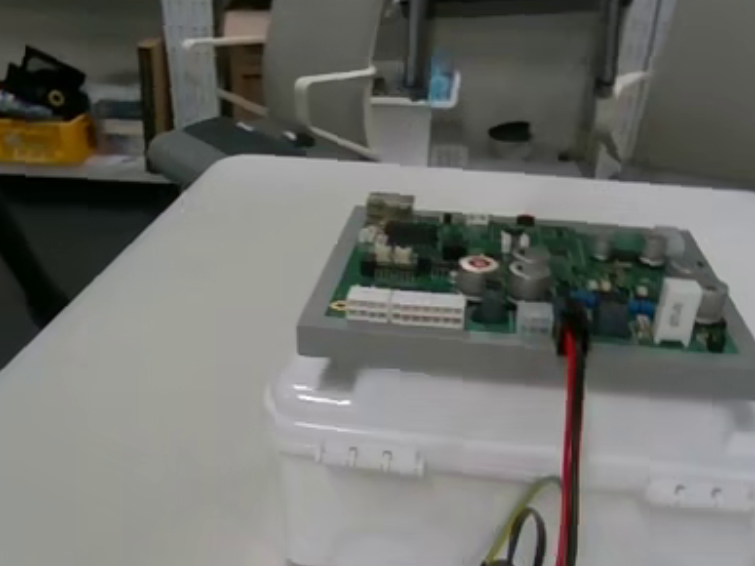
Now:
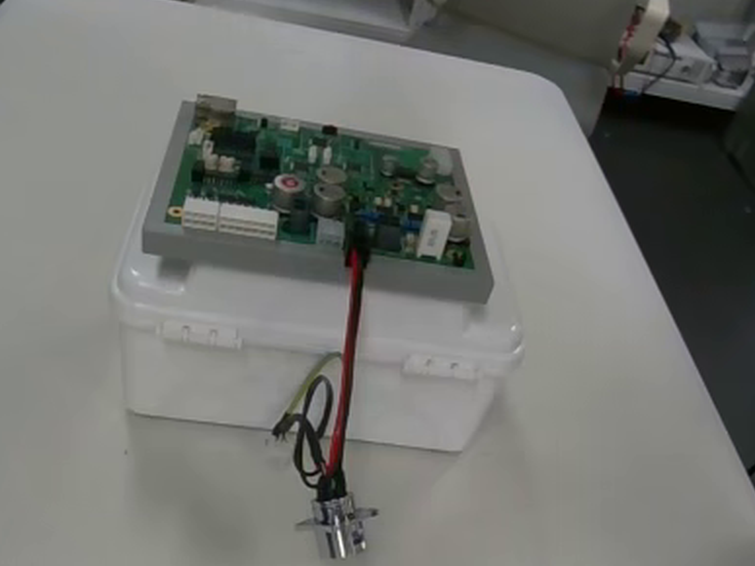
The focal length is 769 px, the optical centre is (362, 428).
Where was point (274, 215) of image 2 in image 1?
[460, 300]
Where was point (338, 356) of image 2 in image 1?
[552, 480]
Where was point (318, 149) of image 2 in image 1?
[513, 238]
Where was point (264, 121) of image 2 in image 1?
[447, 218]
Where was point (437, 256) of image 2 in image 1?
[684, 340]
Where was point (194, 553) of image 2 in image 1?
out of view
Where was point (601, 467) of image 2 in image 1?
out of view
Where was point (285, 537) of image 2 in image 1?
out of view
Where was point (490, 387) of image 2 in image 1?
out of view
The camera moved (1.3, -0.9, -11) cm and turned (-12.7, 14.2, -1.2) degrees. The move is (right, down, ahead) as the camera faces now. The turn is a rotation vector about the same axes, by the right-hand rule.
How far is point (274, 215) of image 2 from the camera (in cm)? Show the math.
Match in image 1: (460, 300)
Lens distortion: small
Without the rotation = (460, 300) rotated by (12.7, -14.2, 1.2) degrees = (272, 115)
Disparity in y = 115 − 215 = -100 px
Pixels from centre = 115 − 428 = -313 px
Depth = (focal length × move down − pixels from centre × move ahead) ÷ disparity = (769 × (-0.9) − (-313) × (-11)) ÷ (-100) = (-692.1 − 3443) ÷ (-100) = -4135.1 ÷ (-100) = 41.4 cm
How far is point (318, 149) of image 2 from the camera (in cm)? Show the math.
Match in image 1: (513, 238)
Lens distortion: small
Without the rotation = (513, 238) rotated by (12.7, -14.2, 1.2) degrees = (330, 50)
Disparity in y = 50 − 149 = -99 px
Pixels from centre = 50 − 428 = -378 px
Depth = (focal length × move down − pixels from centre × move ahead) ÷ disparity = (769 × (-0.9) − (-378) × (-11)) ÷ (-99) = (-692.1 − 4158) ÷ (-99) = -4850.1 ÷ (-99) = 49.0 cm
